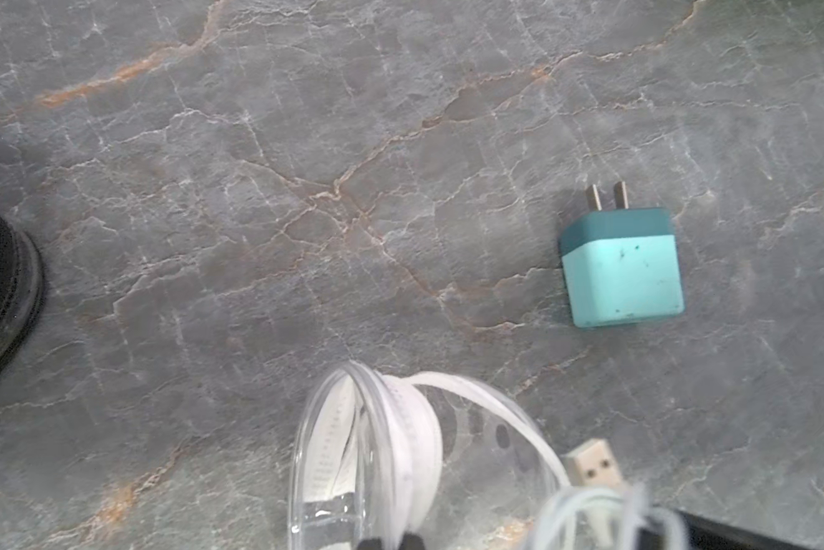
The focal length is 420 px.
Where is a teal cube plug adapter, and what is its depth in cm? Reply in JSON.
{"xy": [620, 267], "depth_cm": 17.8}
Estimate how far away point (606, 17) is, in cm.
23.0
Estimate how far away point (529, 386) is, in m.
0.19
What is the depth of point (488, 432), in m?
0.19
